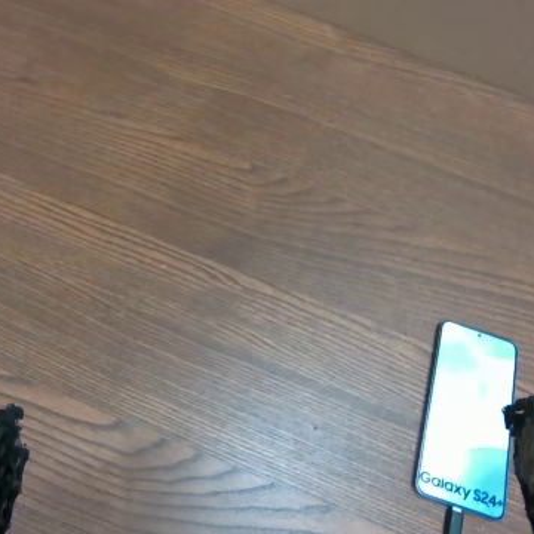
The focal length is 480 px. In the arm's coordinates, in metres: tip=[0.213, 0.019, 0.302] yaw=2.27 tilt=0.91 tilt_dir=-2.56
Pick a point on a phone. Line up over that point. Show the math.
Phone: pixel (465, 442)
Spot straight below the gripper: (189, 482)
Offset right in the image ≈ 0.231 m
Offset up in the image ≈ 0.032 m
Image right, in the arm's axes = (cos(yaw), sin(yaw)) = (cos(2.27), sin(2.27)) = (-0.644, 0.765)
Image up, in the arm's axes = (-sin(yaw), cos(yaw)) = (-0.765, -0.644)
Move = offset right * image right + offset up * image up = 0.231 * (-0.644, 0.765) + 0.032 * (-0.765, -0.644) = (-0.173, 0.156) m
Goal = tip + move = (0.213, 0.019) + (-0.173, 0.156) = (0.040, 0.175) m
Distance to move = sqrt((-0.173)^2 + 0.156^2) = 0.233 m
Lined up before the move (within 0.02 m)? 0.233 >= 0.02, so no
